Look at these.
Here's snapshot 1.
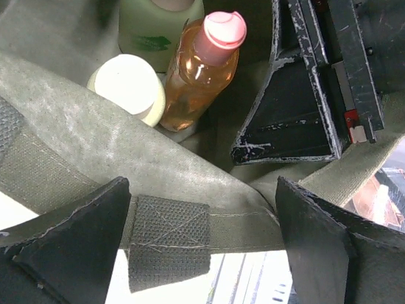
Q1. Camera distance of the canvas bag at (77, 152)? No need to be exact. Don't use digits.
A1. Six inches

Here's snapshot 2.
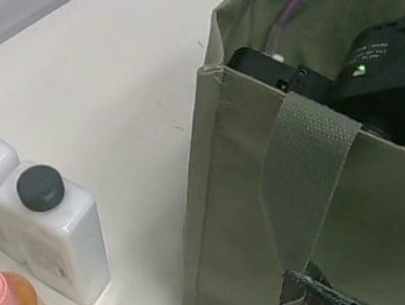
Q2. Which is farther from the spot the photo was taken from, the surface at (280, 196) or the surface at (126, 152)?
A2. The surface at (126, 152)

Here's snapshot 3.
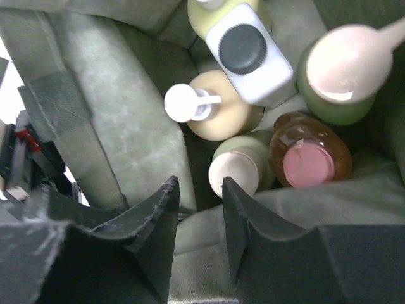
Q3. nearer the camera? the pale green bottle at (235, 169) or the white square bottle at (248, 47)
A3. The white square bottle

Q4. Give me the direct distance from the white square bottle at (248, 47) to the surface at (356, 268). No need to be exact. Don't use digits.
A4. Seven inches

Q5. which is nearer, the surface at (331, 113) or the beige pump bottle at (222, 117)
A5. The surface at (331, 113)

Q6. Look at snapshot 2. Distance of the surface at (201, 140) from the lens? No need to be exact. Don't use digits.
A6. Twelve inches

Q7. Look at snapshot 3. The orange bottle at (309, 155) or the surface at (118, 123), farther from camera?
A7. The surface at (118, 123)

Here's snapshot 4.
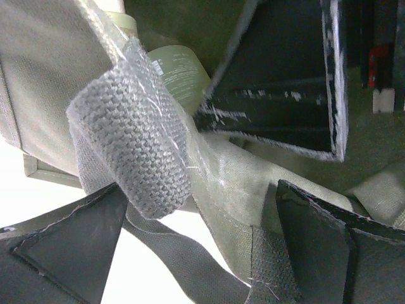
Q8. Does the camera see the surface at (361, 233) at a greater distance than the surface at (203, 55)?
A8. No

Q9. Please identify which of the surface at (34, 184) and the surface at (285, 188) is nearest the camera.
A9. The surface at (285, 188)

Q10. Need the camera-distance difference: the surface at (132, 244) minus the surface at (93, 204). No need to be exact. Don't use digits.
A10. Seven inches

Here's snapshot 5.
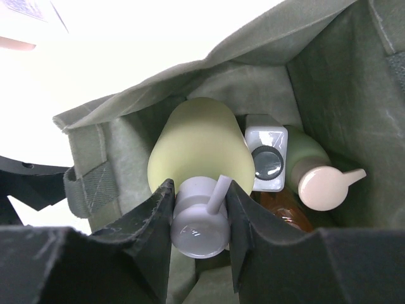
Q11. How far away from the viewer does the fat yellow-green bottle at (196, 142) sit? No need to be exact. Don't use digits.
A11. Seven inches

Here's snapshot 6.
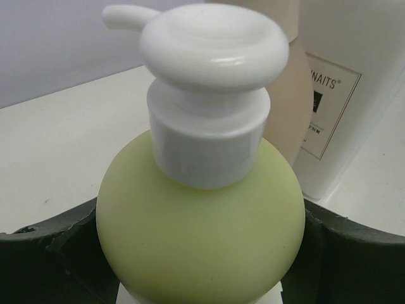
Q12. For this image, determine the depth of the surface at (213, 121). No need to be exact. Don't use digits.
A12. Two inches

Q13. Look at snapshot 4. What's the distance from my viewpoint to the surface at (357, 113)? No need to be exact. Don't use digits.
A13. Nine inches

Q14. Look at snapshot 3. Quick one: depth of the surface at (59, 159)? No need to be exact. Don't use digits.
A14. Eight inches

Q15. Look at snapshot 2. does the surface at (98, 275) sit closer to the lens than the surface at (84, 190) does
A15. No

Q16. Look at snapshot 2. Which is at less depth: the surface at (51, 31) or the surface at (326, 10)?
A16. The surface at (326, 10)

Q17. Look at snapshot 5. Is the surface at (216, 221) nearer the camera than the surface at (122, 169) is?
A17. Yes

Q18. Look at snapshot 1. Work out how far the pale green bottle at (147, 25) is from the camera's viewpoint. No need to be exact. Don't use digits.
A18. Eleven inches

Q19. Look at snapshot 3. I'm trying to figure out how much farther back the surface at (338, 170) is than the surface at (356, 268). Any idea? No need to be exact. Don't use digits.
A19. Five inches

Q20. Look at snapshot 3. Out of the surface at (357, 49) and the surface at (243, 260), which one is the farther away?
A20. The surface at (357, 49)

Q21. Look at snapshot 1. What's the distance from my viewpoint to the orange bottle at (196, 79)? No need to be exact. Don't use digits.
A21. Nine inches

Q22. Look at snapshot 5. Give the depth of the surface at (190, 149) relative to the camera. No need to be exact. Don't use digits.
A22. Seven inches

